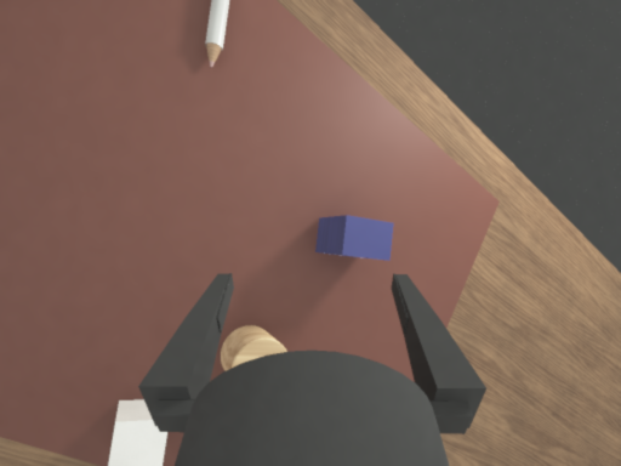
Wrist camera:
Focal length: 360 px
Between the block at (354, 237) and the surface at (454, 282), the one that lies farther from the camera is the surface at (454, 282).
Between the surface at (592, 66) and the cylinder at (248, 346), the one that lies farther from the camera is the surface at (592, 66).
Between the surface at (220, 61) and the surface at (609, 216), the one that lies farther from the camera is the surface at (609, 216).
